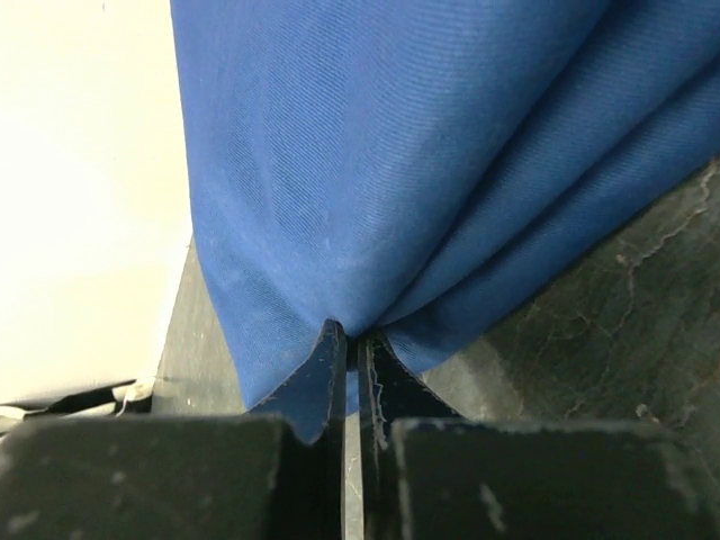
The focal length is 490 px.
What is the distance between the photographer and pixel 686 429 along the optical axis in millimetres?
91

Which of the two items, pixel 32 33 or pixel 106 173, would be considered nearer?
pixel 32 33

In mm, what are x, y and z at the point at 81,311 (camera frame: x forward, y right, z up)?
(634, -365, -54)

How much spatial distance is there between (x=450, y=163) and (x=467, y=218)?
0.058 feet

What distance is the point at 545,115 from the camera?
0.087 m

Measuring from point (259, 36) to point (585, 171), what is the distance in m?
0.104

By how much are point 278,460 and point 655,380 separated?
0.298 ft

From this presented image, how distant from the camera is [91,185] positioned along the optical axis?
1.589 feet

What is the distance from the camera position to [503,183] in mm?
96

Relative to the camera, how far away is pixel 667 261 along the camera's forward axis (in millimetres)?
96

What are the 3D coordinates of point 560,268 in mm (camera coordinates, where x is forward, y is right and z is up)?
(115, 48, 0)

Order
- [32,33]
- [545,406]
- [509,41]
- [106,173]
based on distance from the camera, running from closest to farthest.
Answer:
1. [509,41]
2. [545,406]
3. [32,33]
4. [106,173]

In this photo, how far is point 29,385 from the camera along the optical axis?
0.740m

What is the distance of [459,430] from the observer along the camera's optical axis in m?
0.034

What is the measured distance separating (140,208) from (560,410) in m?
0.507

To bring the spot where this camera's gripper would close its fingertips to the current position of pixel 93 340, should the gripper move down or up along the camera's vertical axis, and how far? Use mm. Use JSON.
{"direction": "down", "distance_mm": 83}

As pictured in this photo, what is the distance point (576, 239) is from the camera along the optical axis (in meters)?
0.107

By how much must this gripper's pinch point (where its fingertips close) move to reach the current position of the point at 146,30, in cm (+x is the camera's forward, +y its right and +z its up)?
(23.3, -16.7, 20.6)

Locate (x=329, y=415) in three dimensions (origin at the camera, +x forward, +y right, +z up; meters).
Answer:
(0.076, -0.005, -0.023)

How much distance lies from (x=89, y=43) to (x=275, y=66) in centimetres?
32.7

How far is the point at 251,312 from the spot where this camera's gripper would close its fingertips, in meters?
0.049

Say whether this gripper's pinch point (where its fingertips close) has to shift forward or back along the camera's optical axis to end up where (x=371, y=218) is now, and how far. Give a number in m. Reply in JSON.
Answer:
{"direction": "back", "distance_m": 0.048}

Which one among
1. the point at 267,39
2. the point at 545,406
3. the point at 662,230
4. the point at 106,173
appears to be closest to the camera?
the point at 662,230

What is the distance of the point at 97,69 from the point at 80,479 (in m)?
0.451

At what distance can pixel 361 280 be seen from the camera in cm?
11.2

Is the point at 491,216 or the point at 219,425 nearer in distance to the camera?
the point at 219,425

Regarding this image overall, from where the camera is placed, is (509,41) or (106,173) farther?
(106,173)
